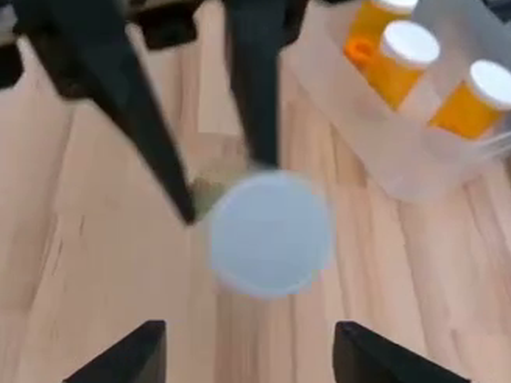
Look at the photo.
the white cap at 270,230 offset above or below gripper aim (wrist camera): Up by 2.2 cm
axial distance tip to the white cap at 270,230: 0.6 cm
